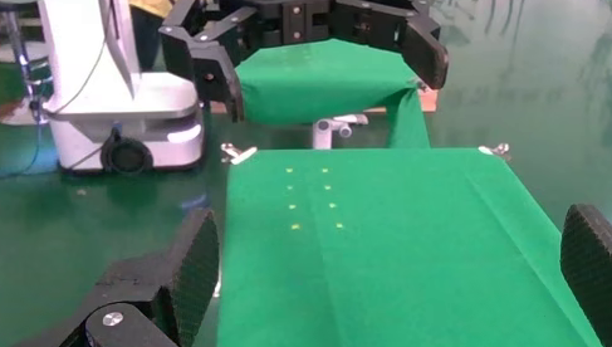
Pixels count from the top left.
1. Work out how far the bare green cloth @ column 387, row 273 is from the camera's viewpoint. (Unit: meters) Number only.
0.84
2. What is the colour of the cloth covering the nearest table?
The cloth covering the nearest table is green.
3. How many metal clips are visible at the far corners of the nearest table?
Two clips.
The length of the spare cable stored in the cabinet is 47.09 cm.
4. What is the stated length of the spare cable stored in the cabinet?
The stated length of the spare cable is 47.09 cm.
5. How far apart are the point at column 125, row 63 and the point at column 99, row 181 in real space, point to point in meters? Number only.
0.45
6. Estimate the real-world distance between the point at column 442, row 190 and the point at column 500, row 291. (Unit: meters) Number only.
0.28
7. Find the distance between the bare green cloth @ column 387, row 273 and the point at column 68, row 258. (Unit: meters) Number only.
1.26
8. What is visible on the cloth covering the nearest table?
Small yellow marks are on the cloth covering the nearest table.
